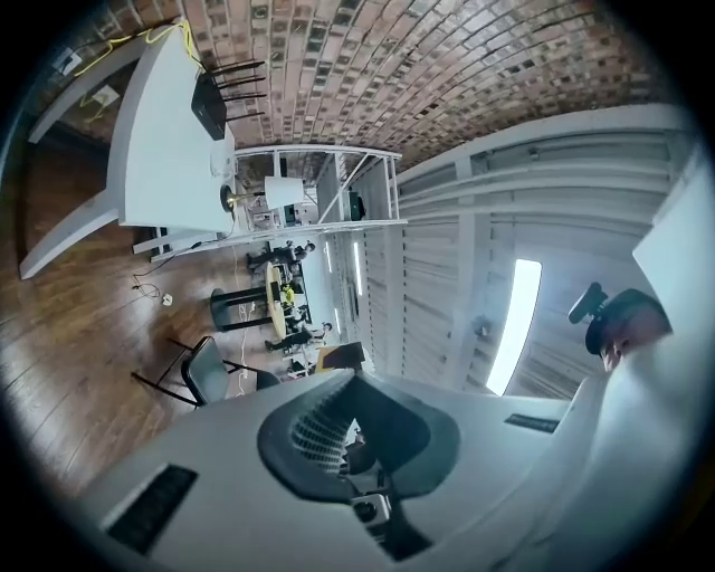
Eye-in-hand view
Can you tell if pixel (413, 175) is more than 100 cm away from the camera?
yes

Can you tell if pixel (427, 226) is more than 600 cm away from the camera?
no

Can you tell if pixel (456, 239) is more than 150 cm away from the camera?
yes

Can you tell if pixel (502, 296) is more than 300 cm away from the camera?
no

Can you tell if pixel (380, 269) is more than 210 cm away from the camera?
yes

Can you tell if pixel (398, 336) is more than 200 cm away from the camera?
yes

